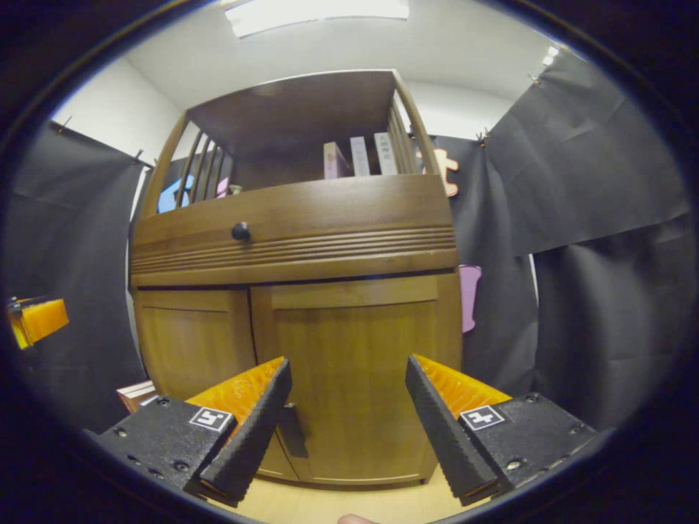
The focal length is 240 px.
Along the camera's viewing axis, pixel (x=258, y=143) is 26 in out.
Along the camera's viewing axis, pixel (x=228, y=325) is 11 in out.
Along the camera's viewing axis, pixel (x=476, y=309) is 34 in out.
